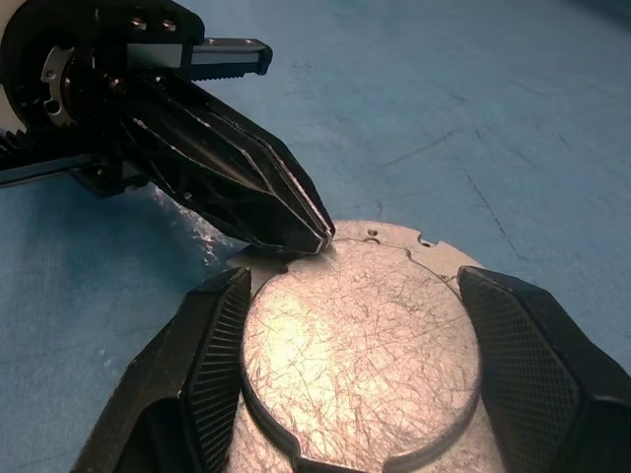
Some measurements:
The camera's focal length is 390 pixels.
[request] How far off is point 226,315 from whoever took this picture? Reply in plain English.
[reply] Around 8.2cm.
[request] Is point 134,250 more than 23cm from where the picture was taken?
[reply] No
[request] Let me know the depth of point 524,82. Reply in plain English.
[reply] It's roughly 30.0cm from the lens.
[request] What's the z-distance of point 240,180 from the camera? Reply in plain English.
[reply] 10.1cm, roughly.
